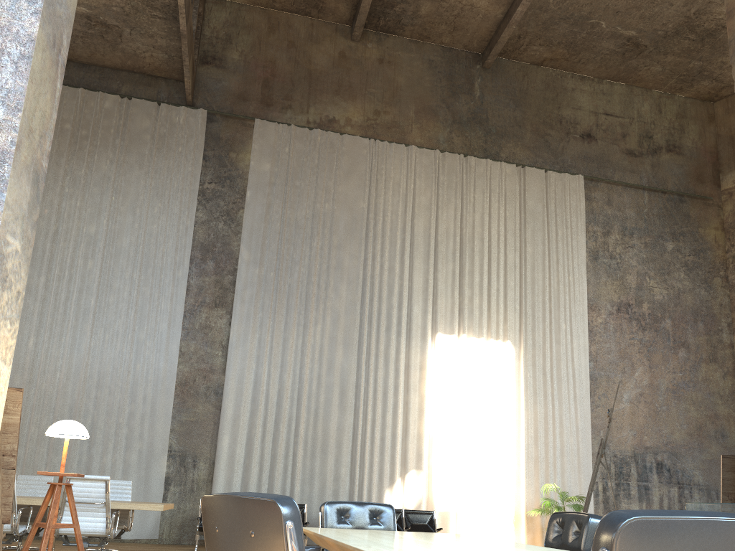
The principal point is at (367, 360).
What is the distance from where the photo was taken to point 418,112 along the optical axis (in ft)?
47.3

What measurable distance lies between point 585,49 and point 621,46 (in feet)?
2.67

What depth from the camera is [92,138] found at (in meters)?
12.4

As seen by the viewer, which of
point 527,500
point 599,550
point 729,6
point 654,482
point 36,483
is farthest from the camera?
point 654,482

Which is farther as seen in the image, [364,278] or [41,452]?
[364,278]

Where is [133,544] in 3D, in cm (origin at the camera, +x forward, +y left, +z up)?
(1085, 402, -317)

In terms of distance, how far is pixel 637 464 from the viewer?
1380 cm

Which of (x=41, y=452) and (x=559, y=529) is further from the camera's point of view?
(x=41, y=452)

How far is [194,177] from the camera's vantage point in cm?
1275

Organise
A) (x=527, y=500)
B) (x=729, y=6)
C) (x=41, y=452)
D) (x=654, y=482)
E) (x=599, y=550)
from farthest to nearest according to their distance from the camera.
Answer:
1. (x=654, y=482)
2. (x=527, y=500)
3. (x=41, y=452)
4. (x=729, y=6)
5. (x=599, y=550)

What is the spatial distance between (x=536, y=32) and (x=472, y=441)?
9.43 metres

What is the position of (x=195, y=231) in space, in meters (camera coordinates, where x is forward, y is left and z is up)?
(12.67, 3.45, 2.60)

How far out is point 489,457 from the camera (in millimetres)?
12871

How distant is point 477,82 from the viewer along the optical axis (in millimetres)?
14952

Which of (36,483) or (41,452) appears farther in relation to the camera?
(41,452)

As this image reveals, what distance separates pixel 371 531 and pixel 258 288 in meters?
9.09

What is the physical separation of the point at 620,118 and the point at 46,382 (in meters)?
14.3

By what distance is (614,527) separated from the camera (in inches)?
53.2

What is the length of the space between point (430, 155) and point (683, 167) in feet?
22.2

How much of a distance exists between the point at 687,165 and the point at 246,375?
40.0ft

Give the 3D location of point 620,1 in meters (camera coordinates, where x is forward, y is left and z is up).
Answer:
(13.39, -5.37, 7.64)

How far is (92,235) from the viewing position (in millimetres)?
12045

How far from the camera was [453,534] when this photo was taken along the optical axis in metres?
4.20
